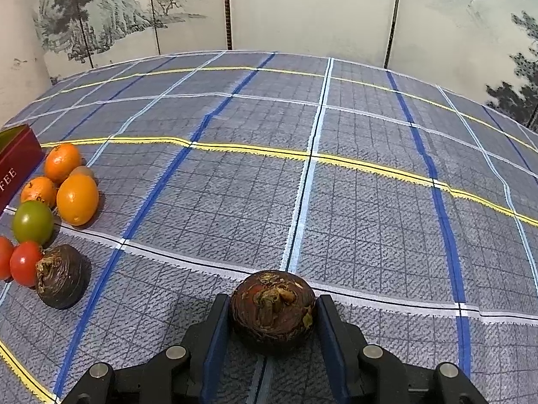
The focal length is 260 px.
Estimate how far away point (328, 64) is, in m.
0.370
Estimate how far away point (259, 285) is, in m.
0.113
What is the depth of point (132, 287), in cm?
13.2
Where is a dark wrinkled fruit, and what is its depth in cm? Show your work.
Location: (273, 304)
Endpoints: (272, 270), (272, 354)
Span in pixels = 354 - 270 = 84 px
Physical span ≈ 3.7 cm
Depth = focal length · physical span / span in pixels = 260 · 3.7 / 84 = 11.5 cm
